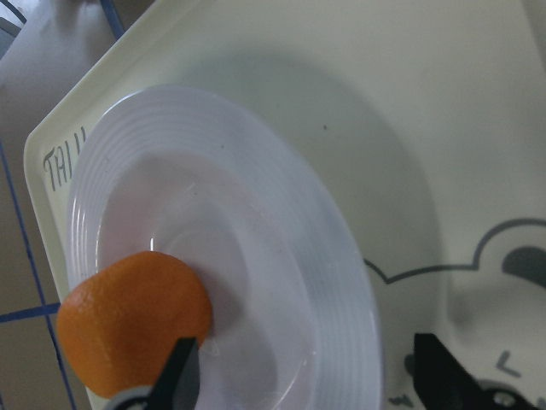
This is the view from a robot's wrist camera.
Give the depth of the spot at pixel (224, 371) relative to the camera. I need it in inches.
It's roughly 9.3 inches from the lens.

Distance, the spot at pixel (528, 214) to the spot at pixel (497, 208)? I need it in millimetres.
I'd say 9 millimetres.

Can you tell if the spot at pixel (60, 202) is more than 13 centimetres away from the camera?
yes

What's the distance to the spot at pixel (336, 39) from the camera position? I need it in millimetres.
161 millimetres.

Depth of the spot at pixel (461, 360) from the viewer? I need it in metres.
I'd estimate 0.153 metres.

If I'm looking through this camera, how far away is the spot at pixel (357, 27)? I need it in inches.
Estimated at 6.1 inches.

